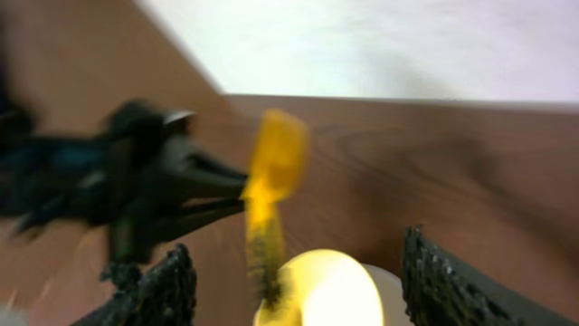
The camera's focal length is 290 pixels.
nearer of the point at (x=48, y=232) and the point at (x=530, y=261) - the point at (x=530, y=261)
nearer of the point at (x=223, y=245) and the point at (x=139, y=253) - the point at (x=139, y=253)
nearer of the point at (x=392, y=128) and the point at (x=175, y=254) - the point at (x=175, y=254)
